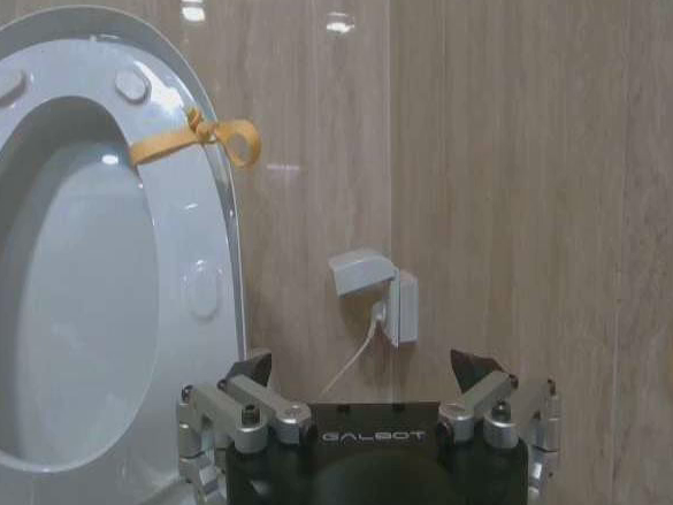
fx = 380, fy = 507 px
Distance, the point at <664, 24> to the lid at pixel <201, 278>? No need to be exact.
Answer: 449 mm
How far is the lid at pixel <201, 278> from where the picture was taken? No need to be exact.
Answer: 402 mm
Let me check the distance from the point at <147, 435> to the point at <490, 234>. No need to be exact.
Answer: 463 mm
Say whether the point at <397, 314> sits closer to the lens than the point at <147, 435> does.
Answer: nope
Which is nearer in depth, the point at <365, 44> or the point at <664, 24>?
Answer: the point at <664, 24>
From this vantage point, how far off is the point at <490, 234>? No need to be exact.
Answer: 524 mm
What depth would a depth sensor at the camera report for the point at <354, 196>? No need to be exact.
Answer: 784 mm
Is the camera more than 300 mm away from the point at <322, 374>?
Answer: yep
